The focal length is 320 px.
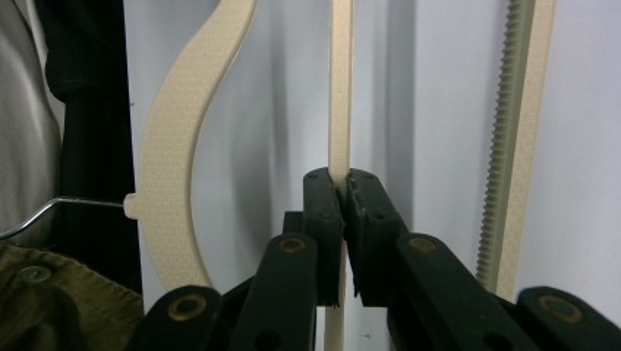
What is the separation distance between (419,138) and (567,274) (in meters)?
0.095

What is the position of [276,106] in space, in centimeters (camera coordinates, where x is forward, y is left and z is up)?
(15.5, 1.6, 3.4)

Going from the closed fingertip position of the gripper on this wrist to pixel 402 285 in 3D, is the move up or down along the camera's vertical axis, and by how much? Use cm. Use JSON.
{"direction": "down", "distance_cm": 1.7}

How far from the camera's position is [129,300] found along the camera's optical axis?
0.654 feet

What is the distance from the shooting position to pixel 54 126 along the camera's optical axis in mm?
195

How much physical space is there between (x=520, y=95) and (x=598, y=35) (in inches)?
4.05

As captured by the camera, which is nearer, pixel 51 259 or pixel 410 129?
pixel 410 129

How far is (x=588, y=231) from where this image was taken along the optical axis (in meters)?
0.147

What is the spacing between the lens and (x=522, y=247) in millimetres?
150

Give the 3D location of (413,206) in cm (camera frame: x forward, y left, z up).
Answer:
(15.3, -5.0, -1.5)

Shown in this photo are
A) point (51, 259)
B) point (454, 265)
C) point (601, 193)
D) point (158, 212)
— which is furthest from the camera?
point (51, 259)

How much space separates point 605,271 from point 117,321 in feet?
0.874

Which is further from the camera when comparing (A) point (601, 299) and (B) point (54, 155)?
(B) point (54, 155)

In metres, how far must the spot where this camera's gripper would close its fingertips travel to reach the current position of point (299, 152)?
0.048

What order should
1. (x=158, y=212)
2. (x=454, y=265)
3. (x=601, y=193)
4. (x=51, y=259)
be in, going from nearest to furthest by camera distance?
(x=454, y=265), (x=158, y=212), (x=601, y=193), (x=51, y=259)

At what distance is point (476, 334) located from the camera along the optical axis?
0.048m

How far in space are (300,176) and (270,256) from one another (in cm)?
9.3

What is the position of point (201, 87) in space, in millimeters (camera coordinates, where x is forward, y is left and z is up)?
(79, 27, 22)

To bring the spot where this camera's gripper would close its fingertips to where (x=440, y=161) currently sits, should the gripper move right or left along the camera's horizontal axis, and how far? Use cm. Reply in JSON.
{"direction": "right", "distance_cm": 5.2}

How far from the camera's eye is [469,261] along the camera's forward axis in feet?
0.499

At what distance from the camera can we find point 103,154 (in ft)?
0.656

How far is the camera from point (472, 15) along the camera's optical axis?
0.143 metres

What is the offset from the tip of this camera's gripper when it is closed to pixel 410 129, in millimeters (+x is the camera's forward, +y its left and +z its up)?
(37, -39, 28)

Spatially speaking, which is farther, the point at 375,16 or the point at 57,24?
the point at 57,24

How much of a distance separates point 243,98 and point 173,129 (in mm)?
79

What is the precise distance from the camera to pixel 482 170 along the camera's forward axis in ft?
0.487
